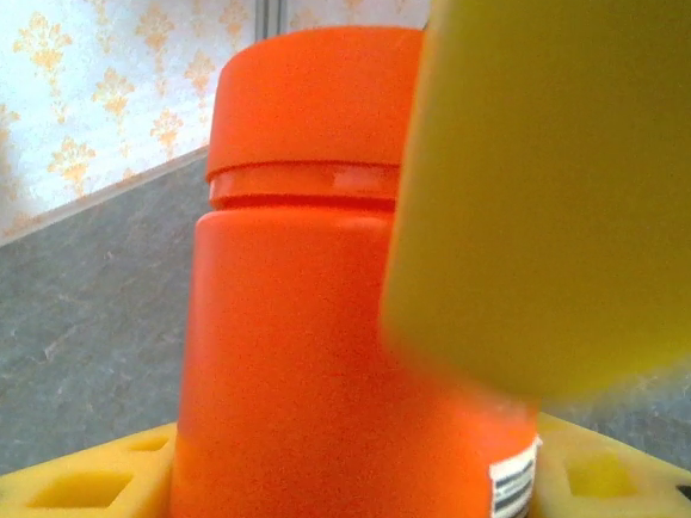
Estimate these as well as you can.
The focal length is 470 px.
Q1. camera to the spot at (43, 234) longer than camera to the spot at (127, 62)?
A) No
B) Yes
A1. A

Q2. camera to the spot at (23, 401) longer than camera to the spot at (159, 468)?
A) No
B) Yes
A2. B

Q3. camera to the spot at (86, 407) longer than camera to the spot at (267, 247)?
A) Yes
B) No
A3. A

